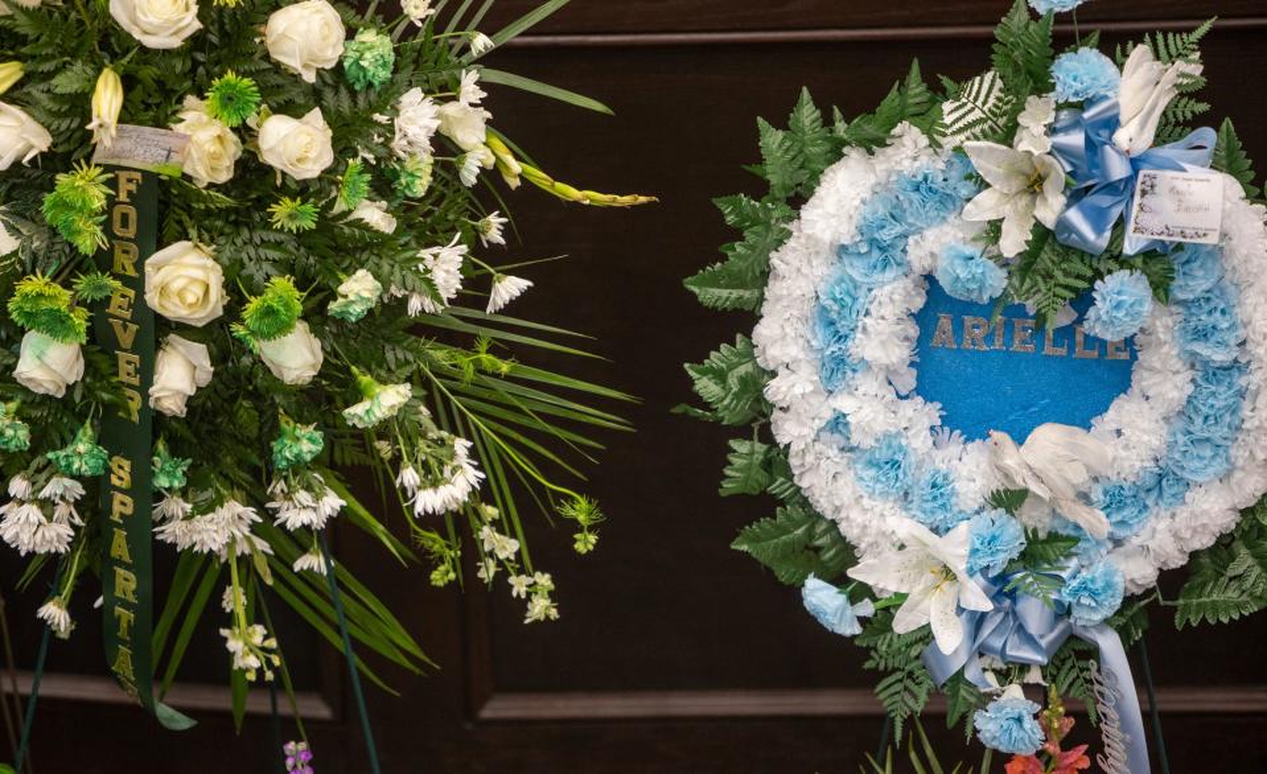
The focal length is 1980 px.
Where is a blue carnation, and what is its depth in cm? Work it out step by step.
Location: (1210, 326)
Edge pixels: (1205, 359), (1220, 283)
Span in the image = √((1220 − 1205)² + (359 − 283)²) = 77 px
Actual span ≈ 7.5 cm
Distance = focal length × actual span ÷ span in the image = 1980 × 7.5 ÷ 77 = 192.9 cm
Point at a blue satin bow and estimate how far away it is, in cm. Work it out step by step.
Location: (1111, 173)
Edge pixels: (1056, 226), (1208, 127)
Span in the image = √((1208 − 1056)² + (226 − 127)²) = 181 px
Actual span ≈ 17.2 cm
Distance = focal length × actual span ÷ span in the image = 1980 × 17.2 ÷ 181 = 188.2 cm
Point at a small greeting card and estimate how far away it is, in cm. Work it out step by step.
Location: (1177, 206)
Edge pixels: (1131, 209), (1222, 205)
Span in the image = √((1222 − 1131)² + (209 − 205)²) = 91 px
Actual span ≈ 8.6 cm
Distance = focal length × actual span ÷ span in the image = 1980 × 8.6 ÷ 91 = 187.1 cm
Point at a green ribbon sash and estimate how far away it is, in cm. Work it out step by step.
Location: (130, 439)
Edge pixels: (126, 169), (145, 708)
Span in the image = √((145 − 126)² + (708 − 169)²) = 539 px
Actual span ≈ 48.1 cm
Distance = focal length × actual span ÷ span in the image = 1980 × 48.1 ÷ 539 = 176.7 cm
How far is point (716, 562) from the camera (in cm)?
254.0
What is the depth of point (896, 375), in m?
1.976
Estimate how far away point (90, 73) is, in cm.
171.5
